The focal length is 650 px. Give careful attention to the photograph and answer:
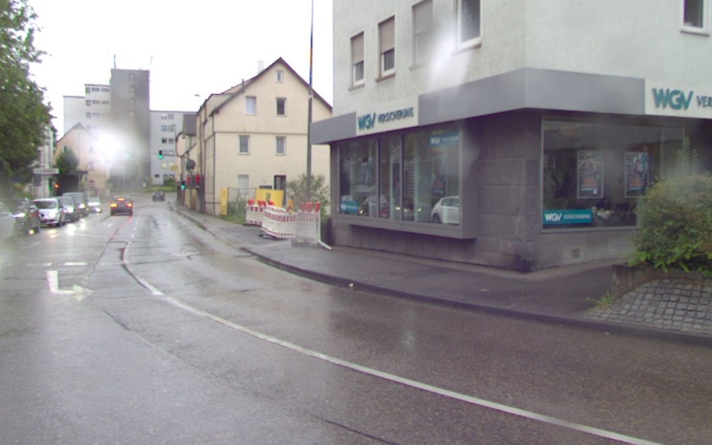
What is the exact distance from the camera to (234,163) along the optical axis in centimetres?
4848

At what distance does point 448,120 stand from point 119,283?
714cm

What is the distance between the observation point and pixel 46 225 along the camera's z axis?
34898 mm

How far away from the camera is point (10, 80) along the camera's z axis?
32.2m

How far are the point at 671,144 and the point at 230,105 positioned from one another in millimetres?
37391

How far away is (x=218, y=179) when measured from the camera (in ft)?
158

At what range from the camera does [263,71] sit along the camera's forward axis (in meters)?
53.1

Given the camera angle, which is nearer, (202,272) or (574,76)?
(574,76)

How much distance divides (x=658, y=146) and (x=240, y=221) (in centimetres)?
2688

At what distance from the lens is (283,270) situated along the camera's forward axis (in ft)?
50.6

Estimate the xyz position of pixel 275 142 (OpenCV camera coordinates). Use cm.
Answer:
(-613, -590, 4947)

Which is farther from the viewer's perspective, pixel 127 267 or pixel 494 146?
pixel 127 267

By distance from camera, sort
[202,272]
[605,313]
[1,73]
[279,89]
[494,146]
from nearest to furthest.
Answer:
[605,313], [494,146], [202,272], [1,73], [279,89]

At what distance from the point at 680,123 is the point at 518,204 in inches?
172

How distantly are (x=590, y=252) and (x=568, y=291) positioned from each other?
8.94 ft

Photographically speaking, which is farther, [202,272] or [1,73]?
[1,73]

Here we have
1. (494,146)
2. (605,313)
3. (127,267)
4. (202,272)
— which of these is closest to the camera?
(605,313)

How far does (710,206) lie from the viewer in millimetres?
8360

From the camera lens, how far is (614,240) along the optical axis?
12840 mm

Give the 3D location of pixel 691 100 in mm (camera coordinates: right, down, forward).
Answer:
(6406, -2251, 12269)

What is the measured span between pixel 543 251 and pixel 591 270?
906mm

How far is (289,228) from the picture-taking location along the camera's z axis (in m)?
25.4

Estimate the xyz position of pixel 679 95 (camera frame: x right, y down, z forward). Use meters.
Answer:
(6.15, -2.35, 12.20)
